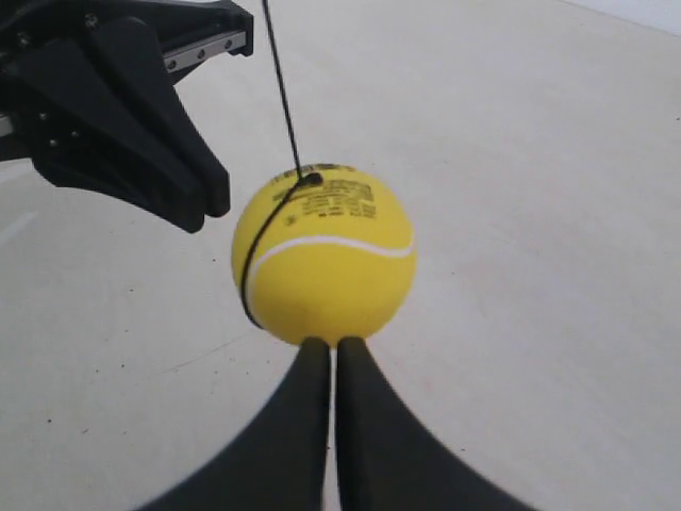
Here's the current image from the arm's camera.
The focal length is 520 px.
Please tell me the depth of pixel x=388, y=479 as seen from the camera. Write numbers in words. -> Six centimetres
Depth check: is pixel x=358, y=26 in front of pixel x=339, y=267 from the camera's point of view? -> Nope
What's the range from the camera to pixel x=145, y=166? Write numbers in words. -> Sixteen centimetres
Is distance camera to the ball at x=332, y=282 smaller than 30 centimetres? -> Yep
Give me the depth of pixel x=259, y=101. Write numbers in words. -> Fifty-two centimetres
